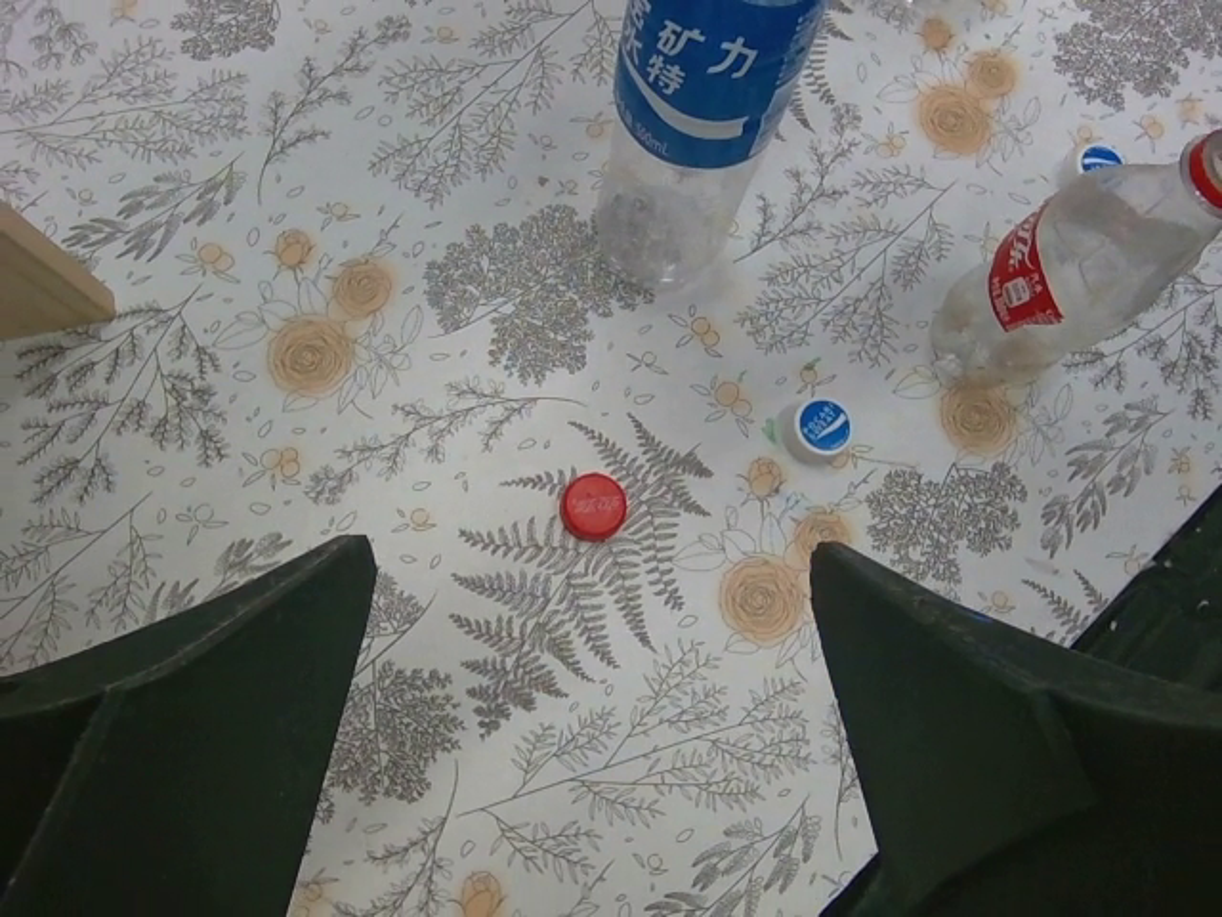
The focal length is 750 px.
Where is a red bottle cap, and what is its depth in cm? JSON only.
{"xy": [596, 501], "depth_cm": 33.5}
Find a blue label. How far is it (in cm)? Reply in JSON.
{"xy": [707, 75], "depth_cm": 23.5}
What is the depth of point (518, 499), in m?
0.343
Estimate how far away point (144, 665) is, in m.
0.078
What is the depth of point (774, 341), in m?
0.372
